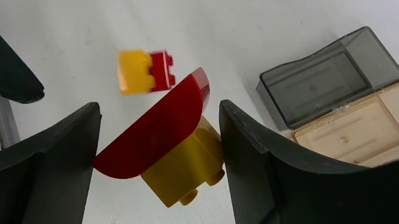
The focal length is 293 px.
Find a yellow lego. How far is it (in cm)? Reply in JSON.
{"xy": [184, 171], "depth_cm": 12.5}
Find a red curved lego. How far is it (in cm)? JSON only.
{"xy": [154, 130], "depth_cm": 12.5}
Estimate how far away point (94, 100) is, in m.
0.464
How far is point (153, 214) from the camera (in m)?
0.402
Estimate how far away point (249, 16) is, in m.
0.473
